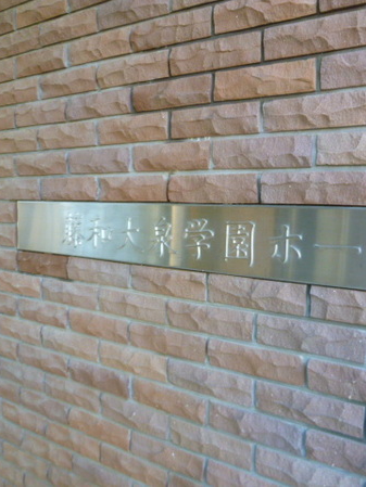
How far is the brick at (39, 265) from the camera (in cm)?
135.4
